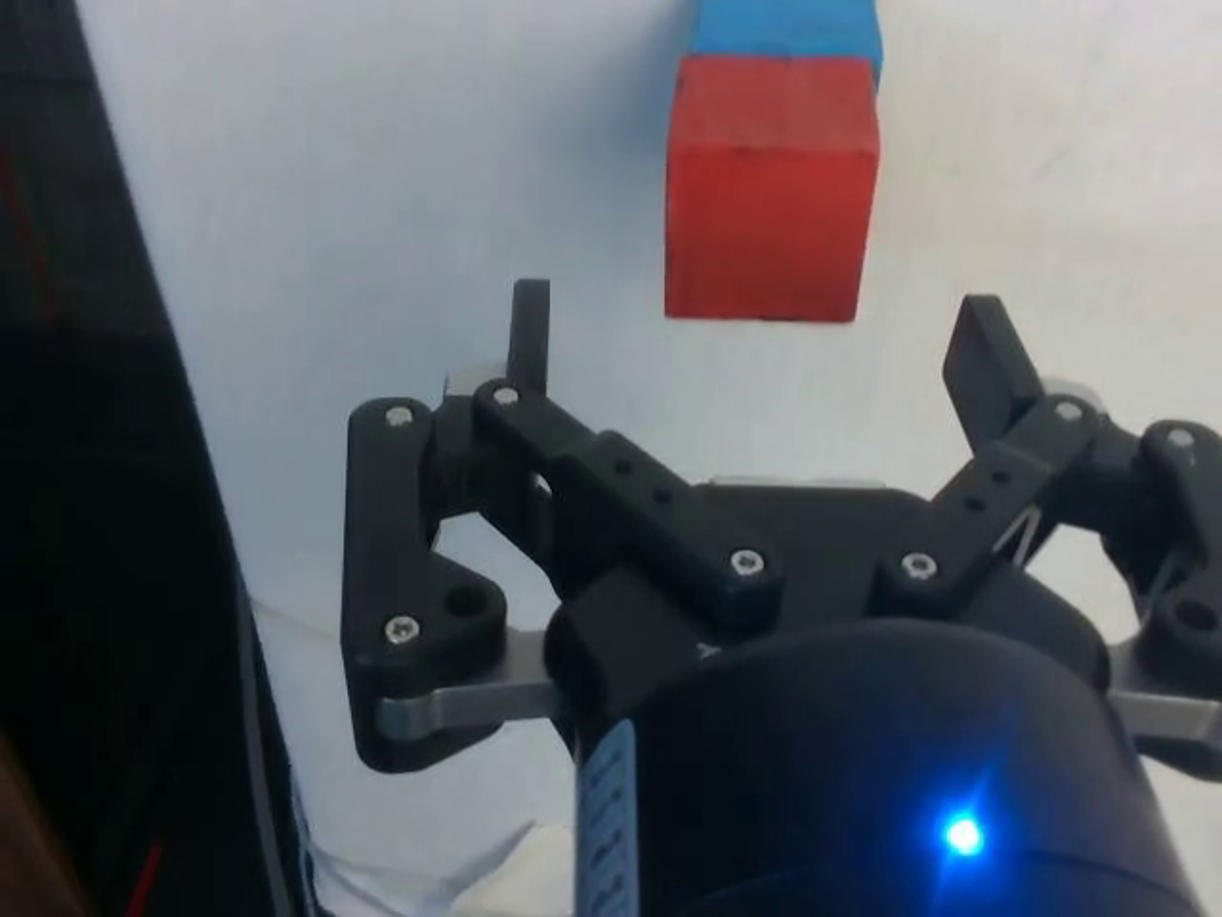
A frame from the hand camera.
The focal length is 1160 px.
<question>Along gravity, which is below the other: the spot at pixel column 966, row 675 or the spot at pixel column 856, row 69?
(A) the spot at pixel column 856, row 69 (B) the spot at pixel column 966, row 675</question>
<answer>(A) the spot at pixel column 856, row 69</answer>
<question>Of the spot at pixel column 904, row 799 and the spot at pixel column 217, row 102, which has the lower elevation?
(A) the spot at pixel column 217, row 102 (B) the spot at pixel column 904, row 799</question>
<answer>(A) the spot at pixel column 217, row 102</answer>
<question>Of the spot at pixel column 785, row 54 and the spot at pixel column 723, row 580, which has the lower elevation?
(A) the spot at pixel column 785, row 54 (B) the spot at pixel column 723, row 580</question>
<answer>(A) the spot at pixel column 785, row 54</answer>
